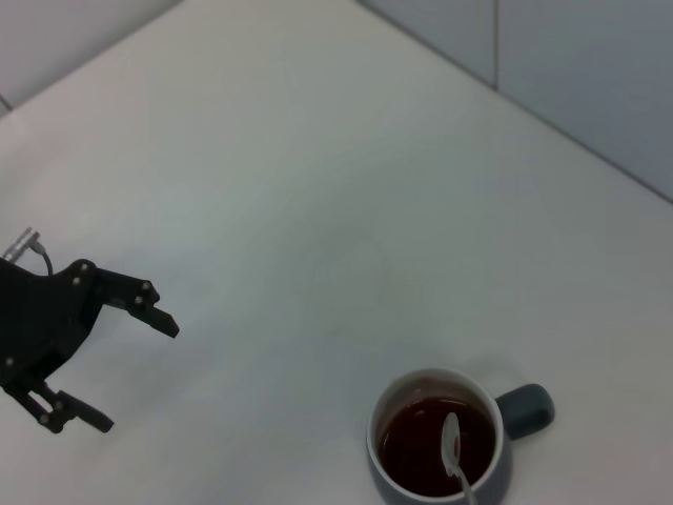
Query: If I'm looking through this camera, how far away is pixel x=227, y=219 in cm? Answer in JSON.
Result: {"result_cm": 59.7}
Query: Give a pixel on a spoon, and its distance along the optical axis in cm. Answer in JSON.
Result: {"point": [452, 445], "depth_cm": 39.6}
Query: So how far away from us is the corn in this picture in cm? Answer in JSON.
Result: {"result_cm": null}
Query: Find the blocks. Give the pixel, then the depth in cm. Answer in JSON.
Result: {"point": null, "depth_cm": null}
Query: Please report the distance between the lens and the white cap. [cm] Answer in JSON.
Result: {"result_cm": null}
Query: How far does pixel x=110, y=180 sit from pixel x=187, y=405 in cm? Answer in JSON.
Result: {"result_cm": 27.1}
